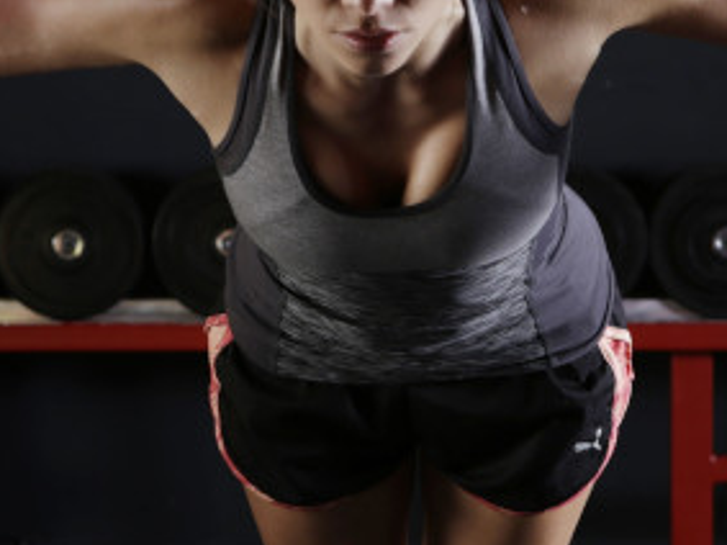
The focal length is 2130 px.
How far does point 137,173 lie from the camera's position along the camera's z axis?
3.85 m

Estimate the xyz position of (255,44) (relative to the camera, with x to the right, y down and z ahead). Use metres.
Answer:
(-0.09, -0.19, 1.82)

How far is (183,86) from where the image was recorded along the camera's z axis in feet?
6.19

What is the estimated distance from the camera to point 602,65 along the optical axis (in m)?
3.88

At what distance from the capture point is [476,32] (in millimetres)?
1810

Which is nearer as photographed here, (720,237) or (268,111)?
(268,111)

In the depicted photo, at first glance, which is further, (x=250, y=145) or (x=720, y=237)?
(x=720, y=237)

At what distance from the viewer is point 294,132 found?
5.99ft

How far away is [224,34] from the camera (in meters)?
1.83

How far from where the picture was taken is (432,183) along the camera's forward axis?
6.15 feet

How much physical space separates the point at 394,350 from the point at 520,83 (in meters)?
0.29

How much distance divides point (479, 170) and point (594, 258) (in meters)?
0.33

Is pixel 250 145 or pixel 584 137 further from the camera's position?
pixel 584 137

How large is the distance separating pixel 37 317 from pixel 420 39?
206 cm

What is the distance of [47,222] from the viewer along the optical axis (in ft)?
11.9

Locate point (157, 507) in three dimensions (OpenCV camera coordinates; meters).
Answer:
(-0.40, 0.46, 4.15)

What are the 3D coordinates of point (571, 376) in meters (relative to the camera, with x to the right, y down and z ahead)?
(0.20, 0.10, 2.05)

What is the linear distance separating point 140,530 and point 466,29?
8.19 ft

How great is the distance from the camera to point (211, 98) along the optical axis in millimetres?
1879

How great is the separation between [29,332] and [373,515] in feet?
5.24

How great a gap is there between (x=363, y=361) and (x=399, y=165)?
0.65ft
